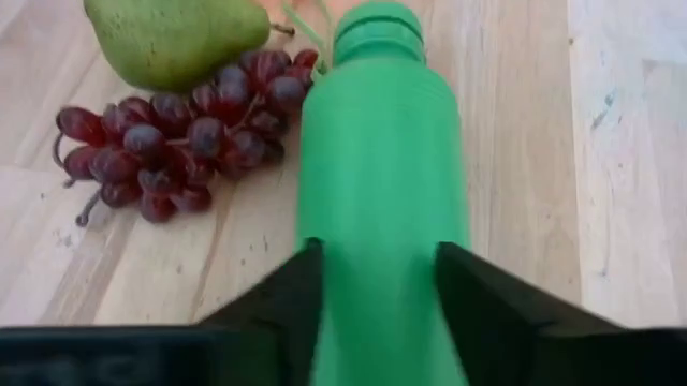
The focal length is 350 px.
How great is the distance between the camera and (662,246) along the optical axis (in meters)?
0.181

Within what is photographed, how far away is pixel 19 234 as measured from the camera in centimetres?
18.3

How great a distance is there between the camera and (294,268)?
8.1 cm

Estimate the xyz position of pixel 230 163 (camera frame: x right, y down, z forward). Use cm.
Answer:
(-5.8, -1.5, 17.3)

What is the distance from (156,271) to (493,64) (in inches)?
9.26

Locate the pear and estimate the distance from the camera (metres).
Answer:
(171, 39), 0.170 metres

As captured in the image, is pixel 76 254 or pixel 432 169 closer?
pixel 432 169

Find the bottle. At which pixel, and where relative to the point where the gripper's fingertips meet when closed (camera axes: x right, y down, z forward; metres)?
(382, 193), offset (0.001, -0.019, 0.000)

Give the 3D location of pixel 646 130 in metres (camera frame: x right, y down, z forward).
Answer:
(0.182, -0.038, 0.207)

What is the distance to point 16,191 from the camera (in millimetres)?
192

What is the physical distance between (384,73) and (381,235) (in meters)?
0.060

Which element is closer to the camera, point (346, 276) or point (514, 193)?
point (346, 276)

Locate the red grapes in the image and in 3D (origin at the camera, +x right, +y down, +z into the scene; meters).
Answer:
(171, 145), at (-0.085, -0.024, 0.168)

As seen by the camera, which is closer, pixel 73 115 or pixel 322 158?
pixel 322 158

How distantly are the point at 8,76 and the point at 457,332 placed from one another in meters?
0.300

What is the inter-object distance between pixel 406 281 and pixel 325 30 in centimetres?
19.4

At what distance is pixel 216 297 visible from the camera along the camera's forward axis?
17.1 centimetres

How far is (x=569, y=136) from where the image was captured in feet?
0.673

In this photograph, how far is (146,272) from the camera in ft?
0.576

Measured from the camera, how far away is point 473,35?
0.766 feet
